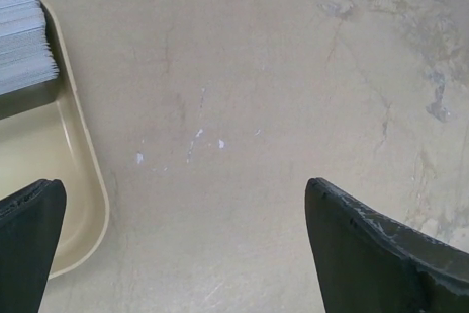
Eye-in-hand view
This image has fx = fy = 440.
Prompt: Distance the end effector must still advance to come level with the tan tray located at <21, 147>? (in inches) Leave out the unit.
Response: 4.2

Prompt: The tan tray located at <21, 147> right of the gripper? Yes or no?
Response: no

